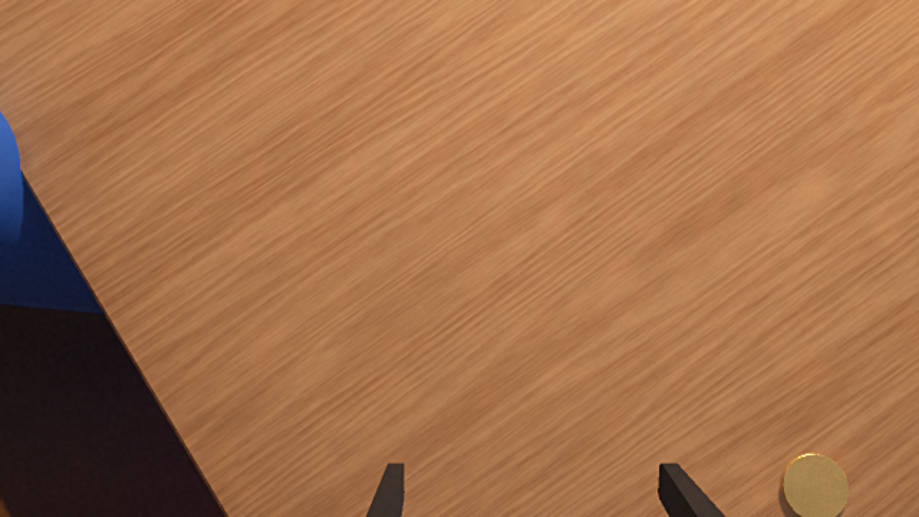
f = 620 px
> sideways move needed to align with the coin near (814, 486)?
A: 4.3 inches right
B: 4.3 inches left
A
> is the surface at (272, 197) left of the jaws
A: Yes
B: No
A
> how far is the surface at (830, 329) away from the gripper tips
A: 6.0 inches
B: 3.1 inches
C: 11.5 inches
A
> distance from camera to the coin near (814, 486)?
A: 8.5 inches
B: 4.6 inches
A
